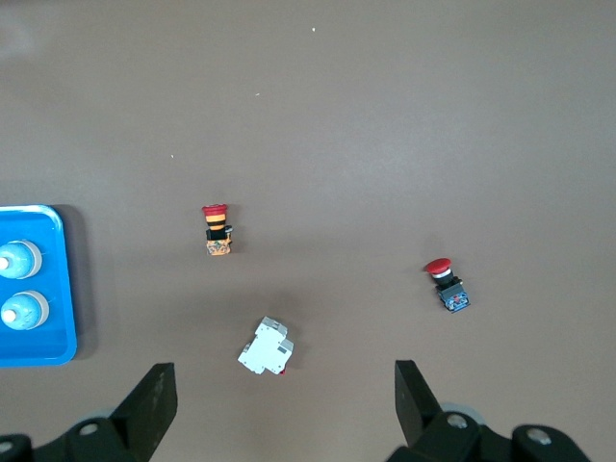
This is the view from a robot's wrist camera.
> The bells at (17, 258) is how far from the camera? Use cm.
58.8 centimetres
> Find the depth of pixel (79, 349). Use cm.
63.6 centimetres
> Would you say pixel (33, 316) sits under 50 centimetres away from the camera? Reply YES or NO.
NO
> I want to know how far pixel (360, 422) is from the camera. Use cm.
62.2 centimetres
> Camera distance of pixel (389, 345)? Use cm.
60.5 centimetres
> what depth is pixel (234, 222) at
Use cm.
59.8 centimetres
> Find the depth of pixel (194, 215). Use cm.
60.0 centimetres
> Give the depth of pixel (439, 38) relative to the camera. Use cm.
55.1 centimetres
